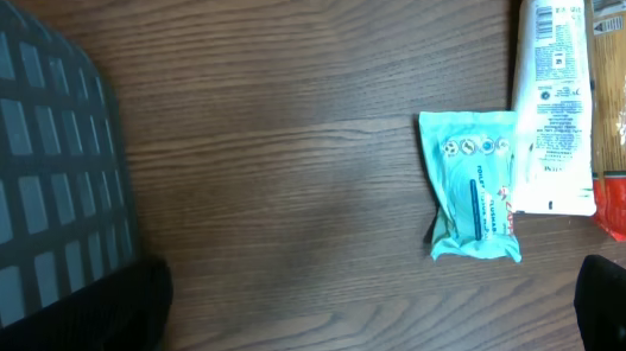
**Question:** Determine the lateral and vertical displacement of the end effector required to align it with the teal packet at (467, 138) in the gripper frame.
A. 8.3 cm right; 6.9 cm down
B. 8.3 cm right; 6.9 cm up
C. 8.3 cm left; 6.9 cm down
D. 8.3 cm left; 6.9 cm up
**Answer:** A

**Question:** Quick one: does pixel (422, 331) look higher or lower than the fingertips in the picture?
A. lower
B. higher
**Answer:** A

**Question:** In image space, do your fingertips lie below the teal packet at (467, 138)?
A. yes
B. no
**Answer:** A

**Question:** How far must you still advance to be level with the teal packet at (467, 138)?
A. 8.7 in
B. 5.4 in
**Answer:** A

